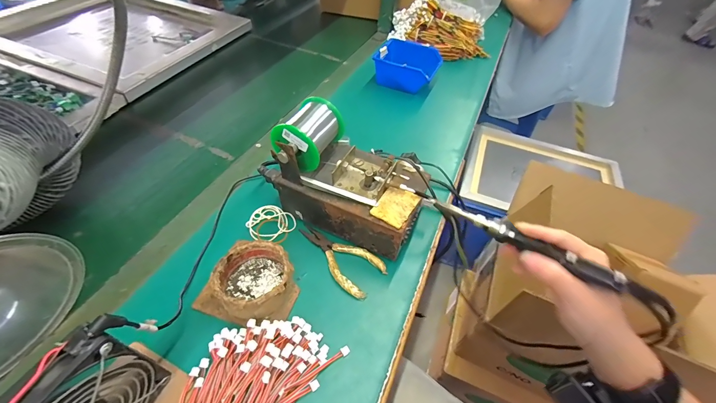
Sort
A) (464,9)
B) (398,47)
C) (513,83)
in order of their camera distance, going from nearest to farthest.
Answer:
1. (398,47)
2. (464,9)
3. (513,83)

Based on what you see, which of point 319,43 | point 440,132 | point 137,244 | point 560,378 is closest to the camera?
point 560,378

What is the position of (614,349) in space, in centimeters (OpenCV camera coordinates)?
(23.1, 13.3, 27.8)

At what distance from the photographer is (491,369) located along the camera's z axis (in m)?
0.777

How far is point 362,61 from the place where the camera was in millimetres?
760

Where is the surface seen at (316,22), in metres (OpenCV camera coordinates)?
(-0.163, -0.705, 1.220)

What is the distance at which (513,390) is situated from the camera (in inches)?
29.42

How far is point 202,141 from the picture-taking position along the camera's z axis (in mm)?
559

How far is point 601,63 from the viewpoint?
1.056 m

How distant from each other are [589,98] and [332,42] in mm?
961

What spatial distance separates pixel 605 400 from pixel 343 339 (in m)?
0.260

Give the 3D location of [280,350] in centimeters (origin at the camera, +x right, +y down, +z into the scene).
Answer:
(-7.9, 15.2, 31.6)

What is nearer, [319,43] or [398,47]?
[398,47]

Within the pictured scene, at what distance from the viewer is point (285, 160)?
370mm

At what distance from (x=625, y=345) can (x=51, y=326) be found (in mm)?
571

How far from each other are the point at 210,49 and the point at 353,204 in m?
0.625

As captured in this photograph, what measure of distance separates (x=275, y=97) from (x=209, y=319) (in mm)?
481

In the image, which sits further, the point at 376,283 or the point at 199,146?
the point at 199,146

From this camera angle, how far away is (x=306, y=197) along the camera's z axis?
39.8cm

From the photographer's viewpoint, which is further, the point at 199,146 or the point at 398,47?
the point at 398,47

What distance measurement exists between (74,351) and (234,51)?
30.02 inches

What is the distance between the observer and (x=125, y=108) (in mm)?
612

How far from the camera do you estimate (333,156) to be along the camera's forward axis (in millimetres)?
442
